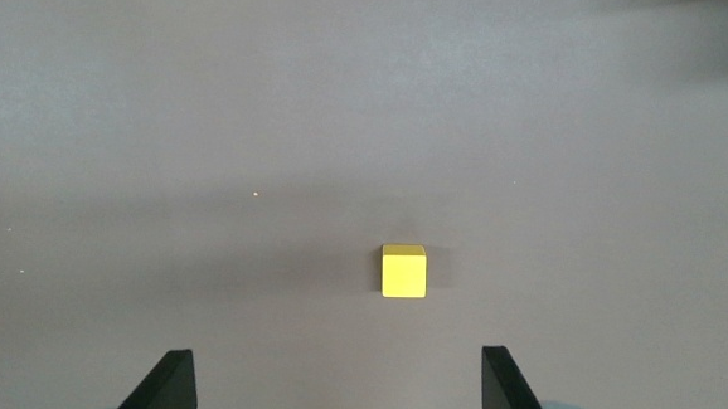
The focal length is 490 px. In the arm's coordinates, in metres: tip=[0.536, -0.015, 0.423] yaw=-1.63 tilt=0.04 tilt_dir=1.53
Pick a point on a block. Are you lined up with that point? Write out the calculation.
Block: at (404, 271)
Going straight down, the gripper lands at: (371, 187)
Error right in the image: about 0.037 m
Error up in the image: about -0.090 m
Image right, in the arm's axes = (cos(yaw), sin(yaw)) = (cos(-1.63), sin(-1.63)) = (-0.059, -0.998)
Image up, in the arm's axes = (-sin(yaw), cos(yaw)) = (0.998, -0.059)
Move = error right * image right + error up * image up = 0.037 * (-0.059, -0.998) + (-0.090) * (0.998, -0.059) = (-0.092, -0.032) m
Goal = tip + move = (0.536, -0.015) + (-0.092, -0.032) = (0.444, -0.047) m
Length of the move = sqrt((-0.092)^2 + (-0.032)^2) = 0.097 m
Lined up (within 0.02 m)? 0.097 >= 0.02, so no
